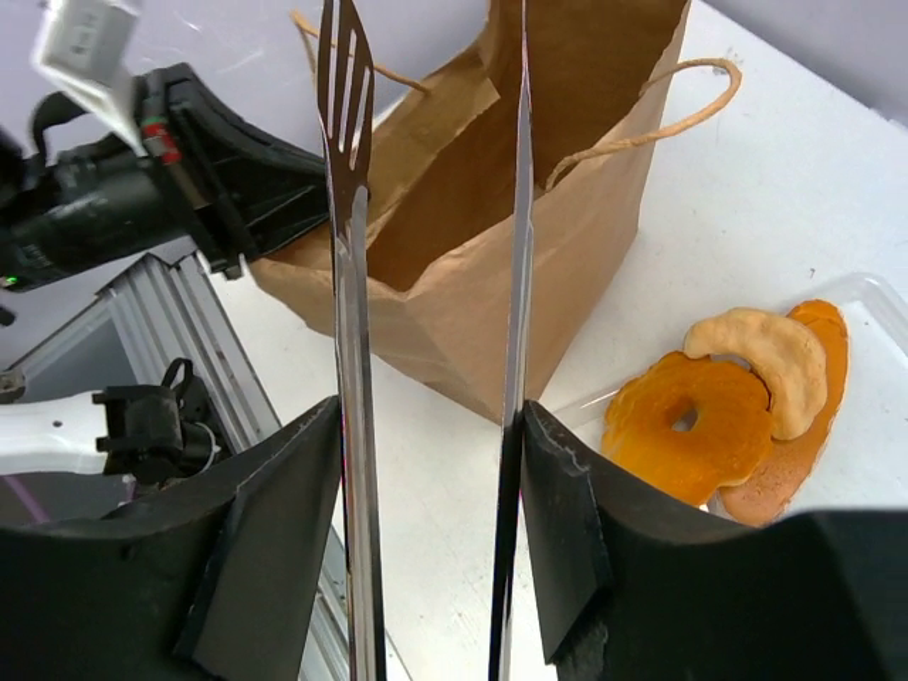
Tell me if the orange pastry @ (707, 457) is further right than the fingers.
Yep.
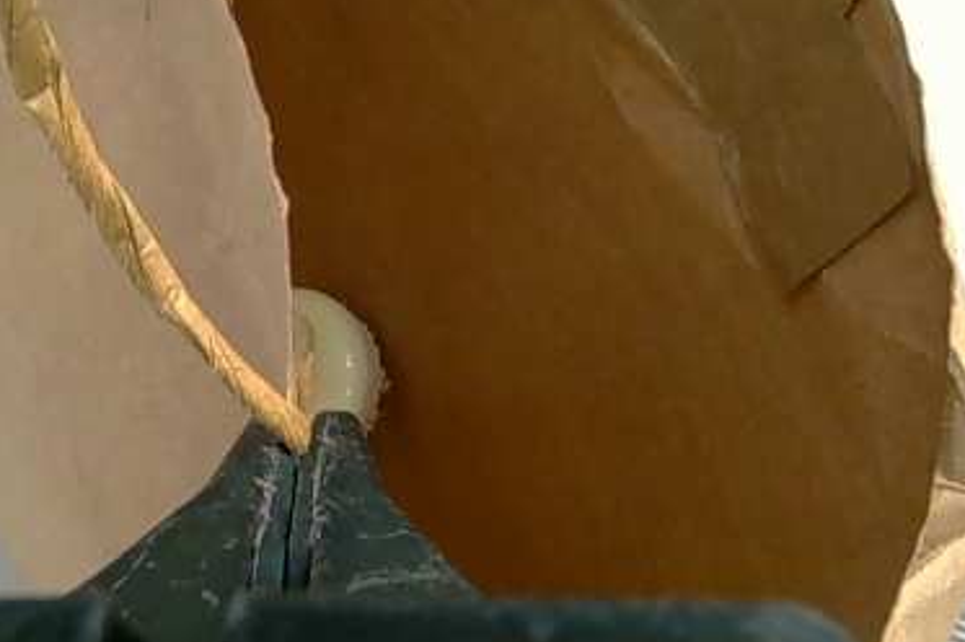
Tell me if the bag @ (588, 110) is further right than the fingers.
Yep.
